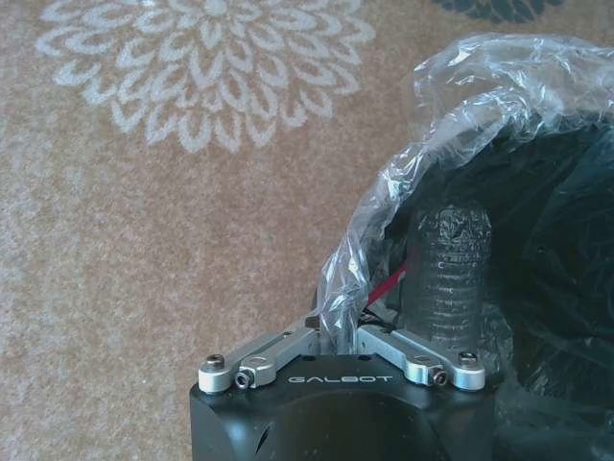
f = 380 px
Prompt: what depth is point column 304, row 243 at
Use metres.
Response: Depth: 0.456 metres.

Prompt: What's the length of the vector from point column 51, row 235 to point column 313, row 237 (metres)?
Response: Best guess: 0.293 metres.

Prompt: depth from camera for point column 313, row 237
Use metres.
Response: Approximately 0.460 metres.

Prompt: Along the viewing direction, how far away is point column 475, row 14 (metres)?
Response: About 0.583 metres.

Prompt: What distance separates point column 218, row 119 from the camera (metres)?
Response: Roughly 0.477 metres from the viewpoint.

